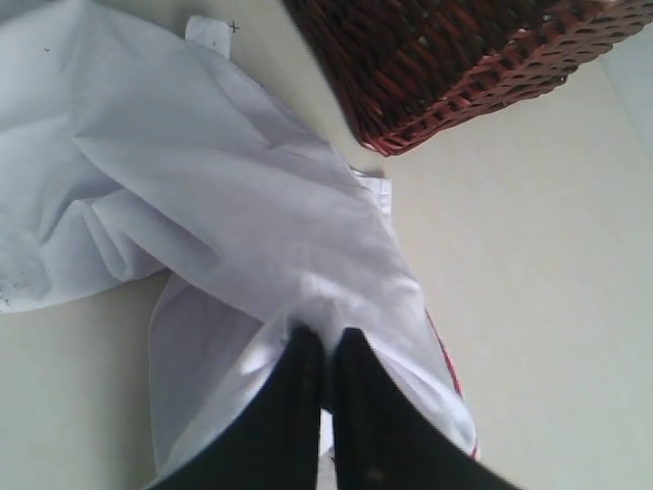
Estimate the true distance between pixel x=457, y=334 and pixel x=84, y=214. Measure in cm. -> Roughly 28.2 cm
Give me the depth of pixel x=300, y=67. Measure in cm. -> Roughly 41.6 cm
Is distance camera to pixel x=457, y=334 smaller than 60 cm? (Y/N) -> Y
